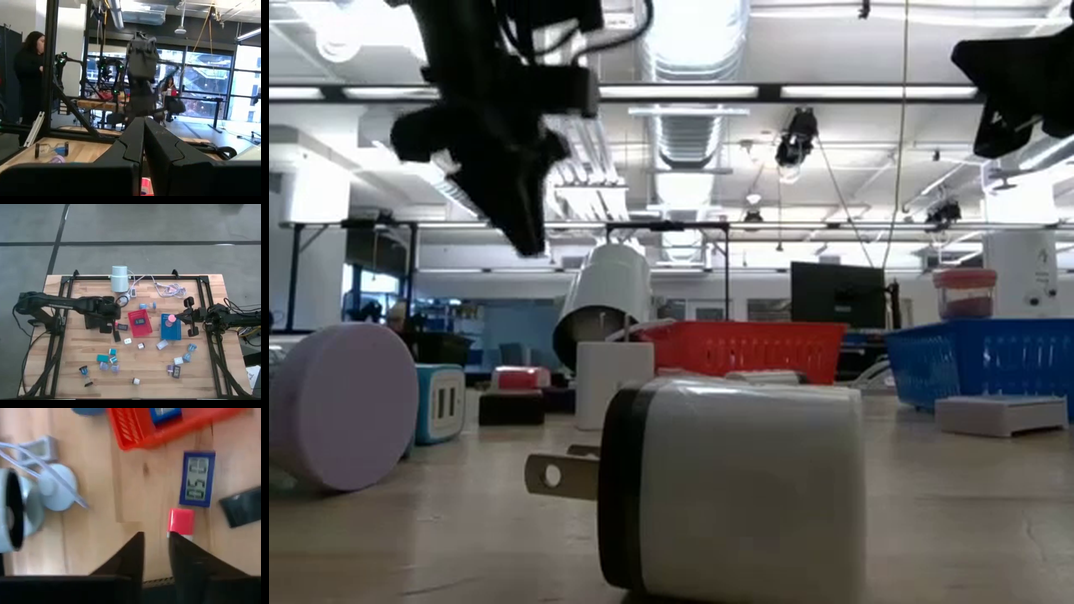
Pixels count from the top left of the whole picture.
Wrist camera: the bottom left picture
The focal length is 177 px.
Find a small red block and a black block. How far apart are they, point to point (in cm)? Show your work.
Small red block: pixel (180, 523), depth ~ 19.3 cm
Black block: pixel (256, 503), depth ~ 18.2 cm
Offset in the image plane ~ 7.9 cm
Depth offset = 19.3 - 18.2 = 1.1 cm
Distance = sqrt(offset in the image plane**2 + depth offset**2) = sqrt(7.9**2 + 1.1**2) = 8.0 cm
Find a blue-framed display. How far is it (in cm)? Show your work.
Pixel: (198, 479)
Edge pixels: (194, 505), (199, 451)
Apparent span = sqrt((199 - 194)**2 + (505 - 451)**2) = 54 px
Real span ~ 6.1 cm
Depth = focal length * real span / apparent span = 177 * 6.1 / 54 = 20.0 cm
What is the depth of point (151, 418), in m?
0.21
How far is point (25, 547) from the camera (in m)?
0.30
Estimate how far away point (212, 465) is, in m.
0.20
